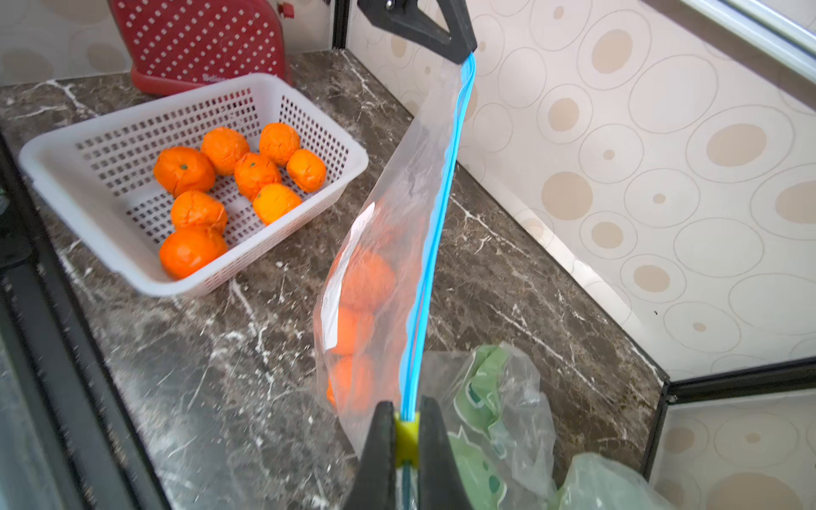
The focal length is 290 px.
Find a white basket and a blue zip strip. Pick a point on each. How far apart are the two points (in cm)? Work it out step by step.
White basket: at (89, 163), depth ~ 37.2 cm
Blue zip strip: at (409, 411), depth ~ 8.6 cm
Offset in the image plane ~ 44.4 cm
Depth offset = 37.2 - 8.6 = 28.6 cm
Total distance = sqrt(offset in the image plane**2 + depth offset**2) = sqrt(44.4**2 + 28.6**2) = 52.8 cm
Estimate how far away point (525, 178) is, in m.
0.673
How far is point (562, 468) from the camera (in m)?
0.430
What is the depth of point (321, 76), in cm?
74.0
